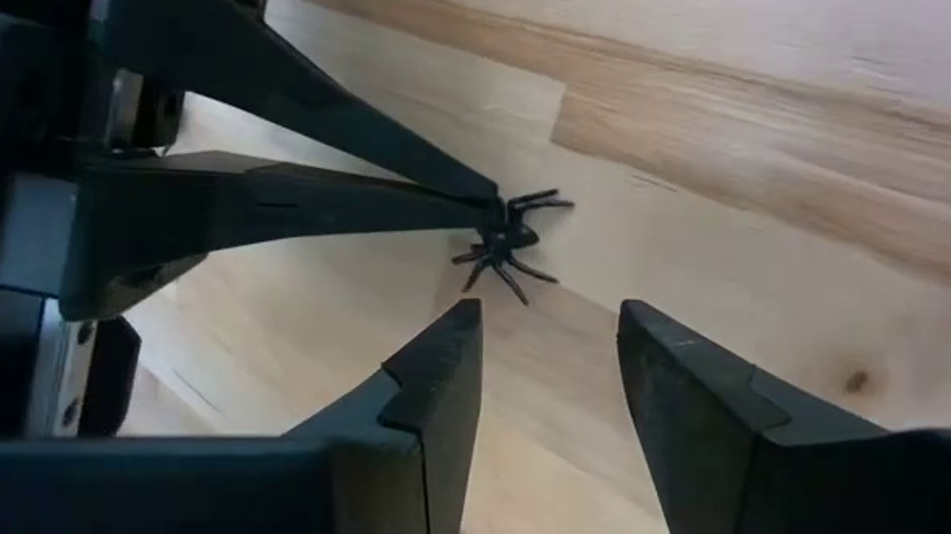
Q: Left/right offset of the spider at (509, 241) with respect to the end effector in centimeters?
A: 1.2cm to the left
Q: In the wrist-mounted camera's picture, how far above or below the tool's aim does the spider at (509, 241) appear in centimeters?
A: 1.1cm up
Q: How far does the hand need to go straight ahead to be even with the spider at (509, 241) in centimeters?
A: 2.3cm
